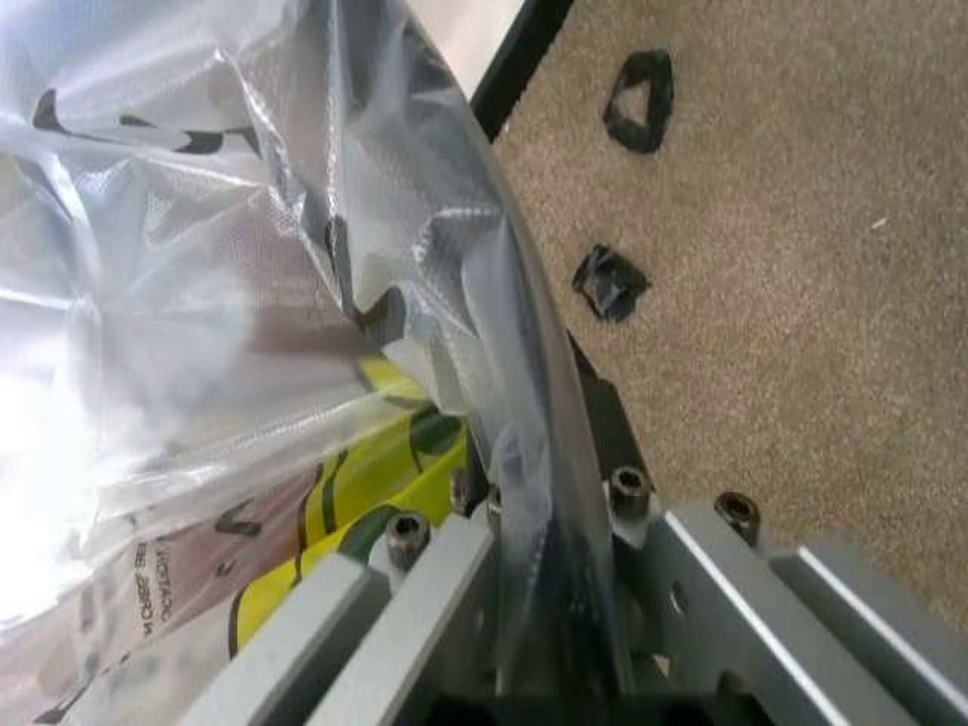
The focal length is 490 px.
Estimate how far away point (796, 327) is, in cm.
35.4
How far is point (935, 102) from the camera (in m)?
0.309
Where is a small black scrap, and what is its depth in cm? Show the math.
Pixel: (607, 279)
Edge pixels: (581, 263), (634, 305)
Size in the image = √((634 − 581)² + (305 − 263)²) = 68 px
True size ≈ 5.7 cm
Distance = focal length × true size / size in the image = 490 × 5.7 / 68 = 41.1 cm
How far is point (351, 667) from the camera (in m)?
0.061
